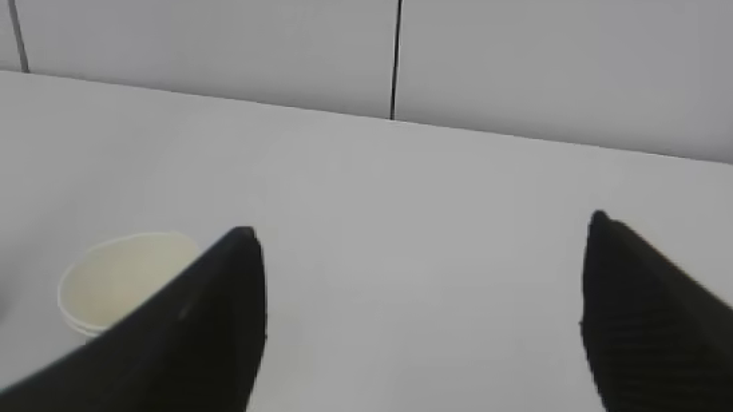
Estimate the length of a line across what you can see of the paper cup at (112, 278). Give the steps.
True size ~ 7.3 cm
Edges: (65, 316), (173, 231)
Size in the image = sqrt((173 - 65)**2 + (316 - 231)**2) = 137 px
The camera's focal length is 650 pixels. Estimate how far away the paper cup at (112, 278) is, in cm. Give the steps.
Distance from the camera = focal length * true size / size in the image = 650 * 7.3 / 137 = 34.6 cm
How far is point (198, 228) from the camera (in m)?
0.522
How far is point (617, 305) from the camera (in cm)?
10.4
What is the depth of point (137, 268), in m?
0.376
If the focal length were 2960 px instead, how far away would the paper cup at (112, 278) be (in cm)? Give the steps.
Distance from the camera = focal length * true size / size in the image = 2960 * 7.3 / 137 = 157.7 cm
